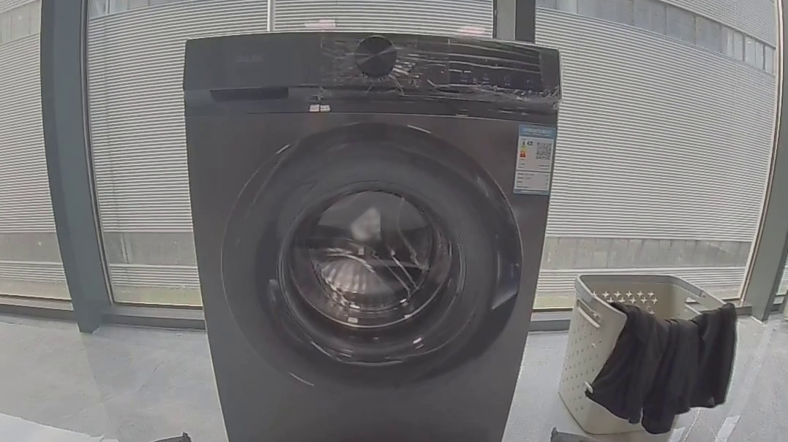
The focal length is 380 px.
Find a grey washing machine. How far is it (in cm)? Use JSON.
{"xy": [370, 177], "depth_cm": 57.0}
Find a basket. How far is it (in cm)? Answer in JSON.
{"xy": [594, 329], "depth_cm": 79.1}
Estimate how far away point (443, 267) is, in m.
0.62
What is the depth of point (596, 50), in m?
1.09
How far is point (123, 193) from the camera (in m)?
1.23
